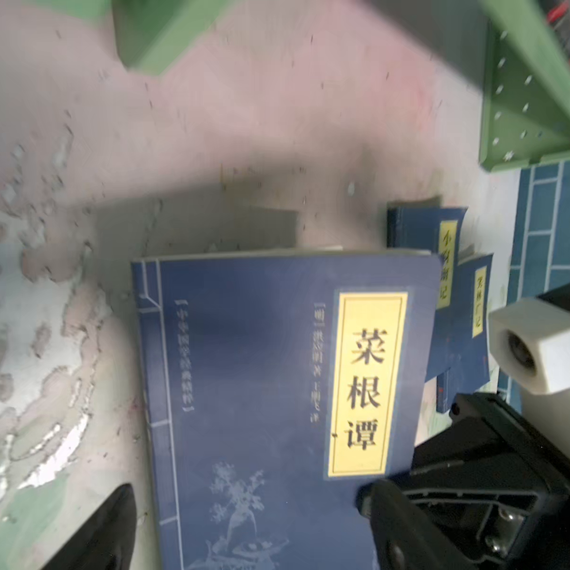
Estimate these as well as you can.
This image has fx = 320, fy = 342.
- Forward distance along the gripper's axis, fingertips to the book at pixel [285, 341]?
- 2 in
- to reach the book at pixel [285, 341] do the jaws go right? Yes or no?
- yes
